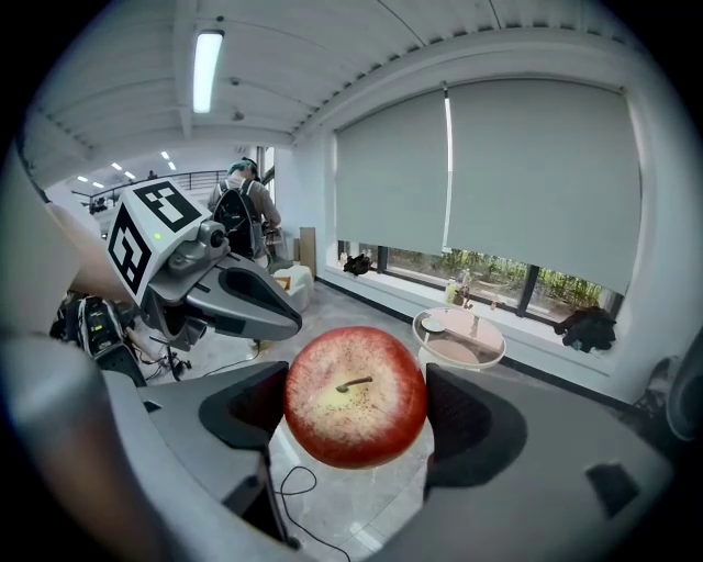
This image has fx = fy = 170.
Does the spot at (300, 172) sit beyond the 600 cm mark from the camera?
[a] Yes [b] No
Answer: [b]
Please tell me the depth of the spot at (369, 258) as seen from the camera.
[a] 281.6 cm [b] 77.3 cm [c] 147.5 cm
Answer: [a]
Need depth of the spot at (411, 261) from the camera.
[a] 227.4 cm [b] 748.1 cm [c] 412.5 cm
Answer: [a]
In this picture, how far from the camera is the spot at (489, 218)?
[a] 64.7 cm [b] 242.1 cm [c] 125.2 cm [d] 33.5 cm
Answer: [c]
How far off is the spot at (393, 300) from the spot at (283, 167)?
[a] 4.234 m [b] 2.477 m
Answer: [a]
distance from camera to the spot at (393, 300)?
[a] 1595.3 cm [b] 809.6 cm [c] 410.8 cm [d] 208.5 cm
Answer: [d]
